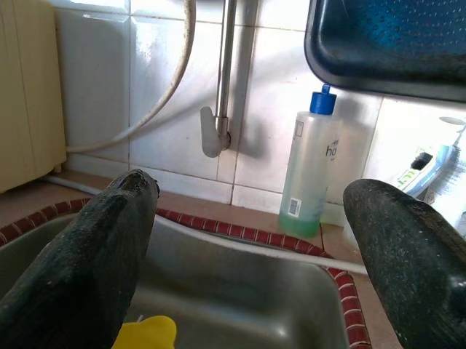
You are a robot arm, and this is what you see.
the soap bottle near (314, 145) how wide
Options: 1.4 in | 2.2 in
2.2 in
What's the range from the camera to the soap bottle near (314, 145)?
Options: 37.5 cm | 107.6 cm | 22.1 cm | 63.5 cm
37.5 cm
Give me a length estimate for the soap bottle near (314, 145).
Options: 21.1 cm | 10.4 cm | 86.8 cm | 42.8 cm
21.1 cm
